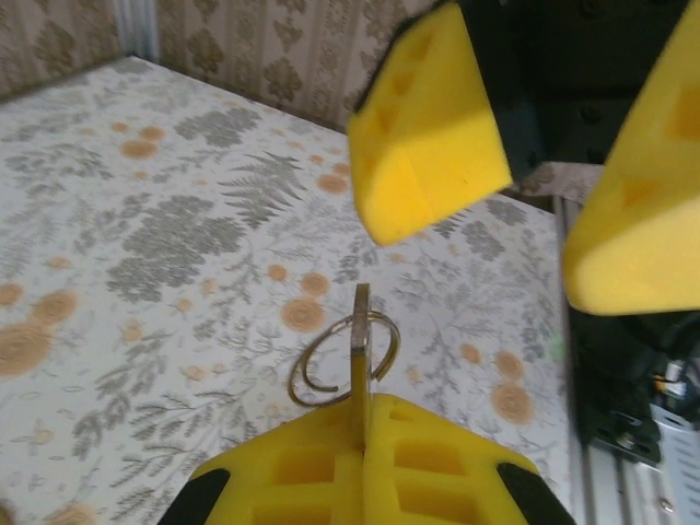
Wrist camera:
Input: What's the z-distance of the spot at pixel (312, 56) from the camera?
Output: Approx. 64.8 cm
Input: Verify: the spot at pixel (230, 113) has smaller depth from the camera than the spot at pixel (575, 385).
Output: No
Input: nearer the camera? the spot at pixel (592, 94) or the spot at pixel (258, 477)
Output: The spot at pixel (258, 477)
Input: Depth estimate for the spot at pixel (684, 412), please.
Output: Approx. 41.6 cm
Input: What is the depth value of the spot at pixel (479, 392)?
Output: Approx. 37.8 cm
